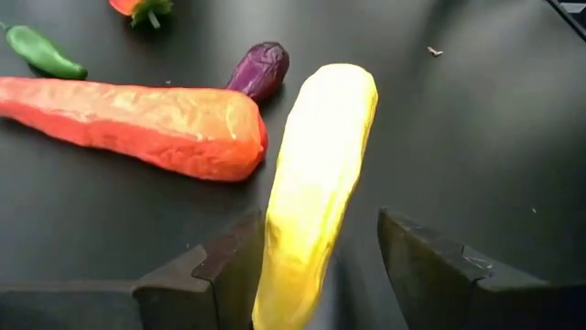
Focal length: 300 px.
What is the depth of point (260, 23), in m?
0.20
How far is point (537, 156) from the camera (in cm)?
17.4
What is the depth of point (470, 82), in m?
0.20
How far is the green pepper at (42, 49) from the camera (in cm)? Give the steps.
Actual span ≈ 1.6 cm
Edge pixels: (31, 65), (49, 41)
Apparent span = √((49 - 31)² + (65 - 41)²) = 30 px
Distance = focal length · actual span / apparent span = 300 · 1.6 / 30 = 16.0 cm
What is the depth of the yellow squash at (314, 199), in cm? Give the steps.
Actual span ≈ 2.9 cm
Edge pixels: (272, 189), (346, 208)
Apparent span = √((346 - 272)² + (208 - 189)²) = 76 px
Distance = focal length · actual span / apparent span = 300 · 2.9 / 76 = 11.4 cm
